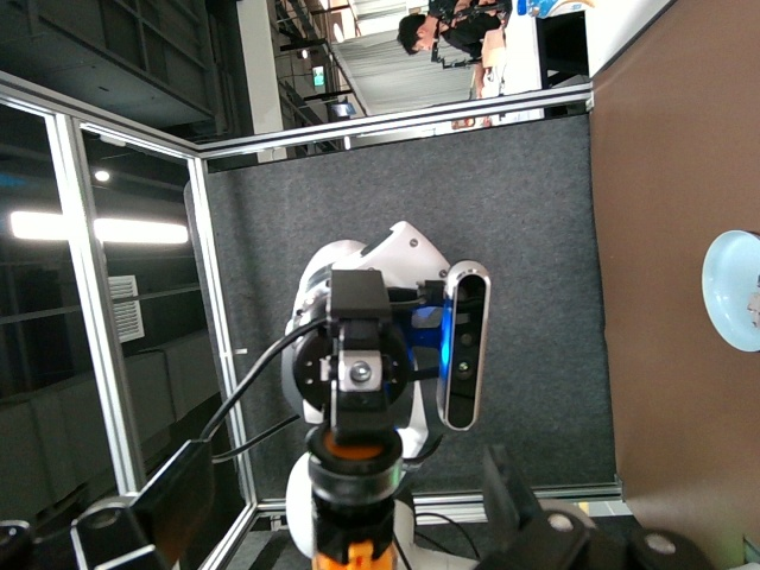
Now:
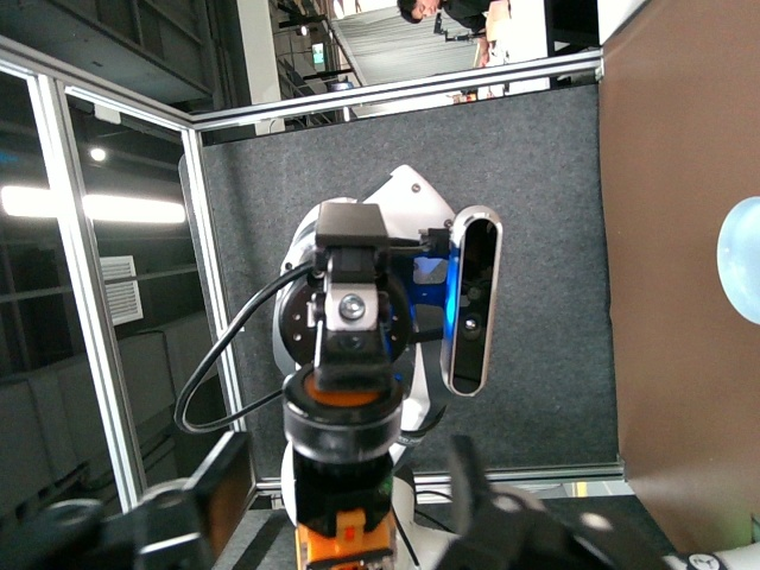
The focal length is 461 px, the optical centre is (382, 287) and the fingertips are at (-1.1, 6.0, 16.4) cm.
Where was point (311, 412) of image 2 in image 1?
[329, 464]
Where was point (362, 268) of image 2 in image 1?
[368, 337]
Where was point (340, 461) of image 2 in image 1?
[352, 503]
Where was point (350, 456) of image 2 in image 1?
[360, 499]
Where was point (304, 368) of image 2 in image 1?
[322, 424]
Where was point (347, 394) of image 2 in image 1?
[358, 448]
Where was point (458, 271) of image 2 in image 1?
[452, 320]
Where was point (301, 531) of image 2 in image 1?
[319, 560]
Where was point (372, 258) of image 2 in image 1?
[376, 327]
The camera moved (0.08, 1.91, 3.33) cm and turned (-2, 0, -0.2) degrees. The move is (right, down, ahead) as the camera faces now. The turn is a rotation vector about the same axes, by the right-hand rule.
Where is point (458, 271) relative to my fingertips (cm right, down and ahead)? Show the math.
Match in image 1: (452, 320)
Lens distortion: small
Corrected for the turn = (452, 320) rotated by (2, 0, 0.2) degrees = (452, 304)
Shift in y = 304 - 271 = 33 px
Pixels from centre = 304 - 287 = 17 px
Depth = (focal length * move down - pixels from centre * move ahead) / shift = (461 * 1.91 - 17 * 3.33) / 33 = (880.51 - 56.61) / 33 = 823.9 / 33 = 25.0 cm
Right of the camera = (x - centre x) * depth / focal length = (458 - 382) * 25.0 / 461 = 4.1 cm
Down from the camera = (y - centre y) * depth / focal length = (271 - 287) * 25.0 / 461 = -0.9 cm
From the fingertips = (right, down, depth) - fingertips = (4.1, -0.9, 25.0) - (-1.1, 6.0, 16.4) = (5.2, -6.9, 8.6) cm
Between the fingers? no
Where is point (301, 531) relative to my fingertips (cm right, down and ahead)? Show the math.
Match in image 1: (319, 560)
Lens distortion: small, but the parallax is too slight for a reliable depth
Estimated depth ~ 20.3 cm
Right of the camera ~ -3.6 cm
Down from the camera ~ 10.9 cm
From the fingertips = (right, down, depth) - fingertips = (-3.6, 10.9, 20.3) - (-1.1, 6.0, 16.4) = (-2.5, 4.9, 3.9) cm
Between the fingers? no
